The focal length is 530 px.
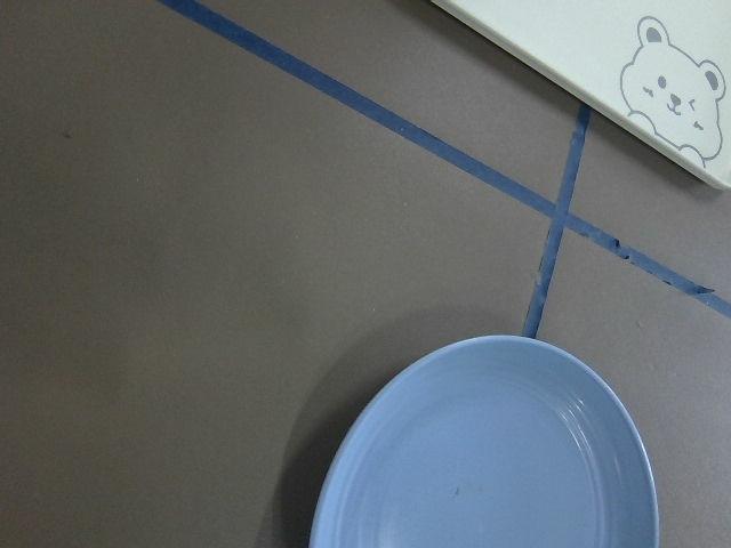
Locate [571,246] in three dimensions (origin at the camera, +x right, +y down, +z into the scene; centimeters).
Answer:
(12.6, -1.9, 32.6)

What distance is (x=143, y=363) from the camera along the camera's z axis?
0.23 meters

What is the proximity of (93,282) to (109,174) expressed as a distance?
48 mm

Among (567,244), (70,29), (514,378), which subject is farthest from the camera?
(567,244)

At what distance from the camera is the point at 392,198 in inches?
11.10

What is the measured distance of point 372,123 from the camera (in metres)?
0.28

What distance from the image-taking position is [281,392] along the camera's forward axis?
0.812ft

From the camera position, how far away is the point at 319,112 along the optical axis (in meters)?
0.27

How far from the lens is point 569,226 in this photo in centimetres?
32.7

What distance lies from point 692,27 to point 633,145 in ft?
0.37

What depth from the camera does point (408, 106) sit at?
291 mm

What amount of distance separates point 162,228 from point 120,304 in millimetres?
37

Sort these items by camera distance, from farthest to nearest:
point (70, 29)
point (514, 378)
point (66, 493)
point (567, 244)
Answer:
1. point (567, 244)
2. point (514, 378)
3. point (70, 29)
4. point (66, 493)

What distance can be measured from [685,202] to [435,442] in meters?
0.25

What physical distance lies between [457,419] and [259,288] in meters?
0.12

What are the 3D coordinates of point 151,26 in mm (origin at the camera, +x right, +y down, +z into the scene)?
(-99, -115, 244)

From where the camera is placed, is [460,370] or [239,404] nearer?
[239,404]

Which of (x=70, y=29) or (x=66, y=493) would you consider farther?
(x=70, y=29)

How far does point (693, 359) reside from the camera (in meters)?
0.36

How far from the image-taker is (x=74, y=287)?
22.0cm

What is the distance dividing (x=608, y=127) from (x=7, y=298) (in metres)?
0.35

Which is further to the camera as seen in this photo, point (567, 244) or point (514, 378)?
point (567, 244)

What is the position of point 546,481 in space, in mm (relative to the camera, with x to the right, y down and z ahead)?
(100, 114, 296)
